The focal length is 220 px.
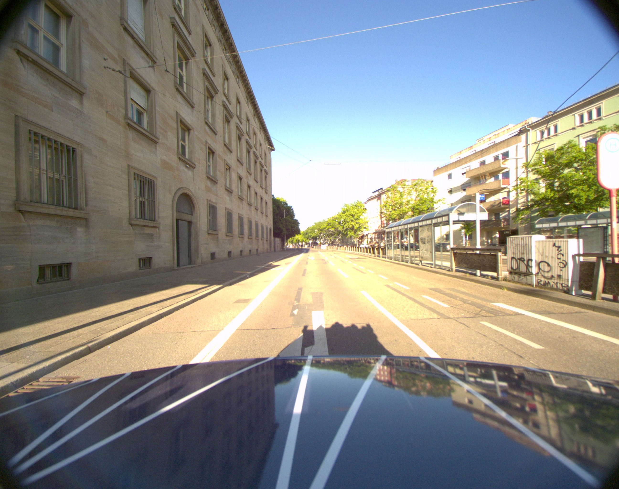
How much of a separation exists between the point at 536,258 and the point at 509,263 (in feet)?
2.62

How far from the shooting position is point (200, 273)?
11814 millimetres

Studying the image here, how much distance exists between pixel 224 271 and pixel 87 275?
6.12 metres

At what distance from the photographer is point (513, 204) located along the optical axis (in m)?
29.8

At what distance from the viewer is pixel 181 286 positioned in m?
8.38

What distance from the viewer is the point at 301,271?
44.1ft

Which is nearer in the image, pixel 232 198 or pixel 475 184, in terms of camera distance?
pixel 232 198

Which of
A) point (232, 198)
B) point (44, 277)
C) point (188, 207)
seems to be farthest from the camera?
point (232, 198)

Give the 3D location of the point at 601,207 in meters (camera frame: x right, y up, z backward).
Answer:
(27.98, 3.75, -20.91)

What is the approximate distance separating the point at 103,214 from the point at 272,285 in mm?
6608

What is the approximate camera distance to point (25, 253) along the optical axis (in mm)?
5663

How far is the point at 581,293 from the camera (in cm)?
503

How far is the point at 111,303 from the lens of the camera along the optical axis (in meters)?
6.05

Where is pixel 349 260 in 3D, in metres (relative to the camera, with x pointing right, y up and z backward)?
(3.52, -1.24, -19.55)

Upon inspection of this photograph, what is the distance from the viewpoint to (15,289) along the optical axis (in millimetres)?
5452

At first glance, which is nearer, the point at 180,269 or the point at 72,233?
the point at 72,233

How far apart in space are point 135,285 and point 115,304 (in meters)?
2.83

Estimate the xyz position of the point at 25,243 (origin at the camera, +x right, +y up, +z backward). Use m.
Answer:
(-7.43, 0.08, -5.67)

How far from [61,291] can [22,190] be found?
2873 millimetres

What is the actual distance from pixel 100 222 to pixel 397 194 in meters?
43.9

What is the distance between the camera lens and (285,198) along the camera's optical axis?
62.2 metres

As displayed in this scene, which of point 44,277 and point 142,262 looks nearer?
point 44,277

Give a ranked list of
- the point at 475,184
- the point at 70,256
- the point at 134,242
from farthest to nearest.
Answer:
the point at 475,184
the point at 134,242
the point at 70,256
